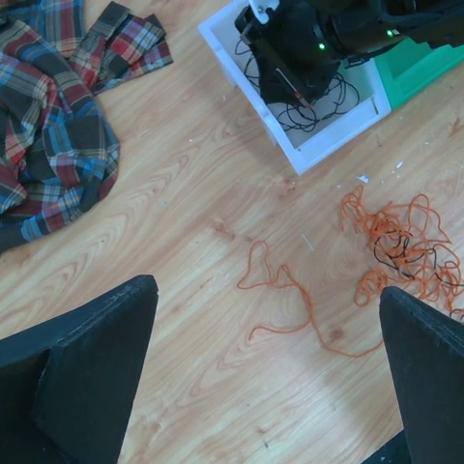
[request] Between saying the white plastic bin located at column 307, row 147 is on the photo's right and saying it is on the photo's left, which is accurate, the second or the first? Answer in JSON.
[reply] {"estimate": "the first"}
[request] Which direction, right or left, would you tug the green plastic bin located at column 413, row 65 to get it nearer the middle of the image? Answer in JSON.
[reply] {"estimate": "left"}
